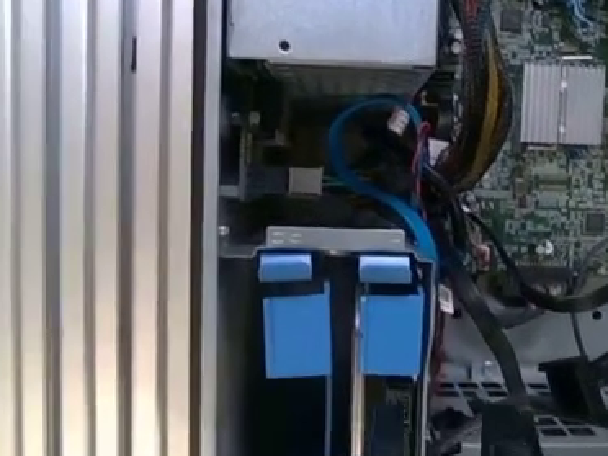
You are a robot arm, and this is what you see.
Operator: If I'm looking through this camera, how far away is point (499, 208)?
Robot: 13.2in
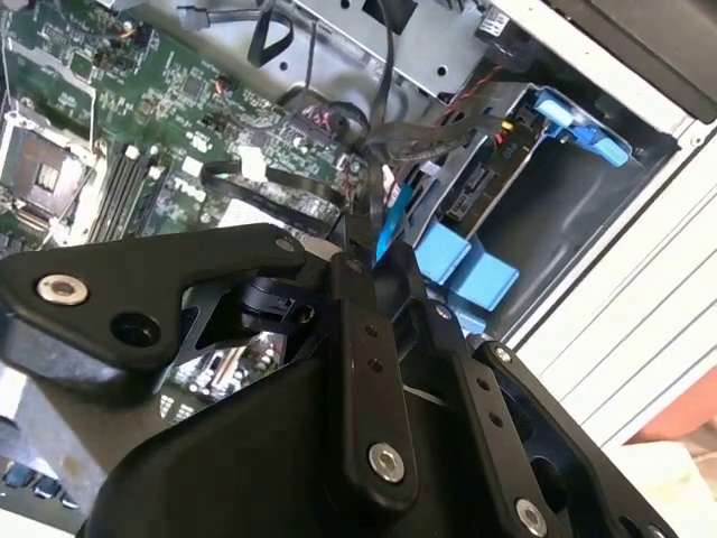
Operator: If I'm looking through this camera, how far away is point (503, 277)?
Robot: 8.8in
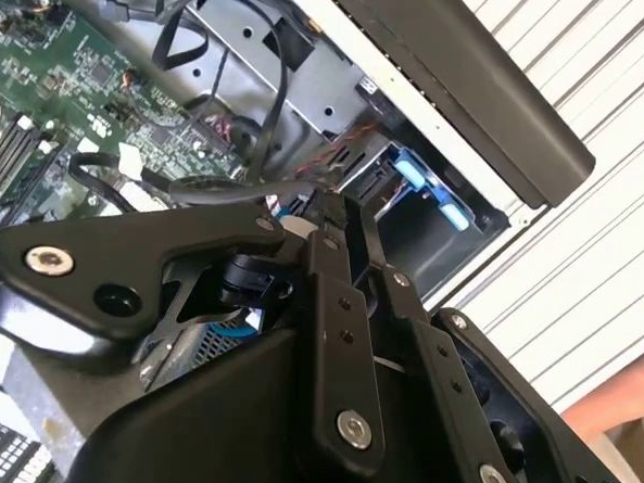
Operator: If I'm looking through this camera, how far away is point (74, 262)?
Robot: 2.8in
